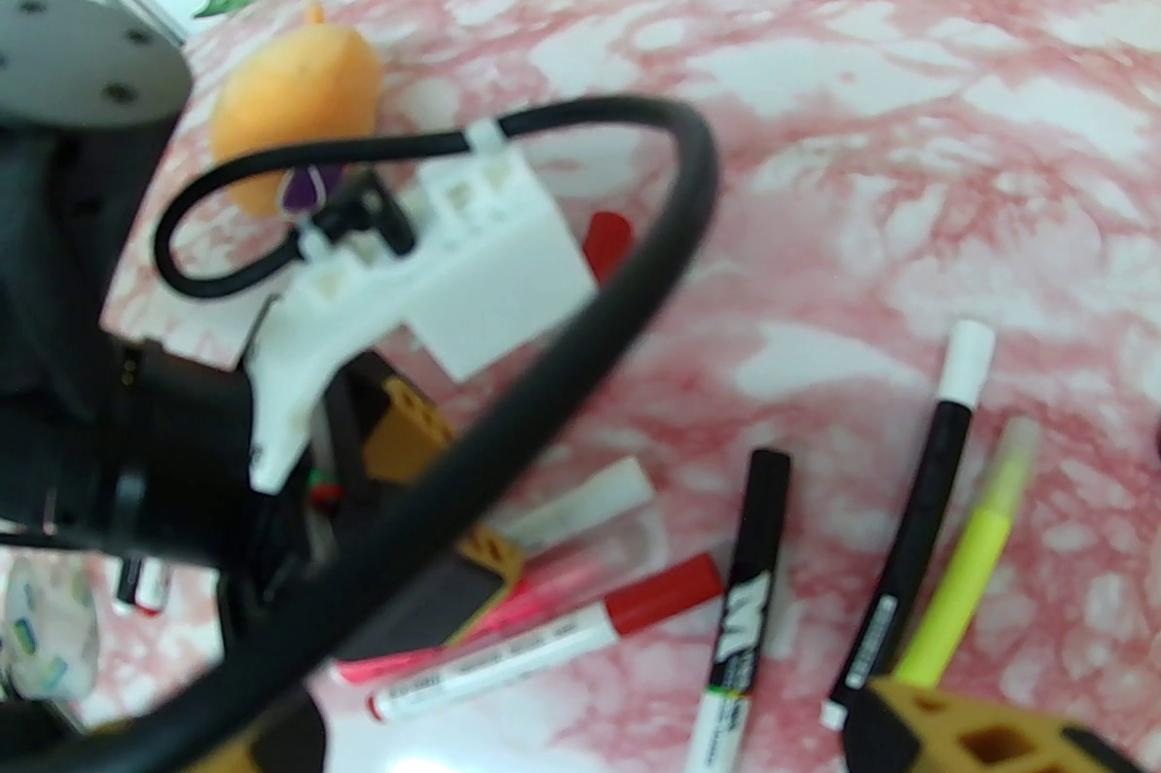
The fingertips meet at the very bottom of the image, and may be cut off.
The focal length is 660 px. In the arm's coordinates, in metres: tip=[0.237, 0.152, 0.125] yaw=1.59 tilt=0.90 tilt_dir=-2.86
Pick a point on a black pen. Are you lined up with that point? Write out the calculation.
Black pen: at (970, 346)
Where the gripper would land if it went straight down: (707, 695)
Gap right in the image ≈ 0.102 m
Gap up in the image ≈ 0.104 m
Image right, in the arm's axes = (cos(yaw), sin(yaw)) = (cos(1.59), sin(1.59)) = (-0.019, 1.000)
Image up, in the arm's axes = (-sin(yaw), cos(yaw)) = (-1.000, -0.019)
Move = gap right × image right + gap up × image up = 0.102 × (-0.019, 1.000) + 0.104 × (-1.000, -0.019) = (-0.106, 0.100) m
New position = tip + move = (0.237, 0.152) + (-0.106, 0.100) = (0.131, 0.252) m
Length of the move = √((-0.106)² + 0.100²) = 0.146 m
Lined up (within 0.02 m)? 0.146 ≥ 0.02, so no
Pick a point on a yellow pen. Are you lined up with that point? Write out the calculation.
Yellow pen: at (984, 537)
Where the gripper would land if it went straight down: (707, 695)
Gap right in the image ≈ 0.094 m
Gap up in the image ≈ 0.039 m
Image right, in the arm's axes = (cos(yaw), sin(yaw)) = (cos(1.59), sin(1.59)) = (-0.019, 1.000)
Image up, in the arm's axes = (-sin(yaw), cos(yaw)) = (-1.000, -0.019)
Move = gap right × image right + gap up × image up = 0.094 × (-0.019, 1.000) + 0.039 × (-1.000, -0.019) = (-0.041, 0.093) m
New position = tip + move = (0.237, 0.152) + (-0.041, 0.093) = (0.196, 0.245) m
Length of the move = √((-0.041)² + 0.093²) = 0.102 m
Lined up (within 0.02 m)? 0.102 ≥ 0.02, so no
